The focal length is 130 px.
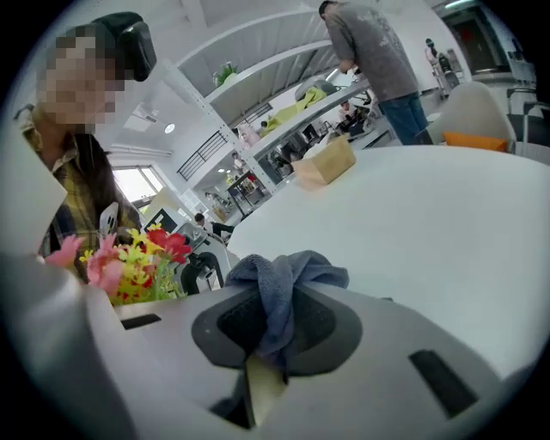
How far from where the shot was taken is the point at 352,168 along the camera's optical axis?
0.308 m

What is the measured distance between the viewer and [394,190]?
16.6 centimetres

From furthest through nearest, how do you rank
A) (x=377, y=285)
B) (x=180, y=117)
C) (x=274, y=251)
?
(x=180, y=117) > (x=274, y=251) > (x=377, y=285)

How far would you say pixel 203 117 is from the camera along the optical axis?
4.948 meters

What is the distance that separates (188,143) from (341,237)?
8019 millimetres

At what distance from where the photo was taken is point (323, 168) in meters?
0.317

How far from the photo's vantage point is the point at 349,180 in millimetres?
276

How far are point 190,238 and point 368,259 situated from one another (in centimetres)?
24.9

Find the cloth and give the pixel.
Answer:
(288,271)

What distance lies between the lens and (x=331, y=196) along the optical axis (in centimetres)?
28.1

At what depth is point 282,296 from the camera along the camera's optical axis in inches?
3.28

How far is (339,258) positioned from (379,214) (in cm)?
8.7

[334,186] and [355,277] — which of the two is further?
[334,186]

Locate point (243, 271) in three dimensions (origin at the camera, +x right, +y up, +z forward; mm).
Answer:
(-28, -43, 94)

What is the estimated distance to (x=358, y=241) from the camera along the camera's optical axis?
0.155 m

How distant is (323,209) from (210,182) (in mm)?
8704

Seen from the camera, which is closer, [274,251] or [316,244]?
[316,244]

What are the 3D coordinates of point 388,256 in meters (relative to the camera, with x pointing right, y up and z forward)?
(0.119, -0.044, 0.115)
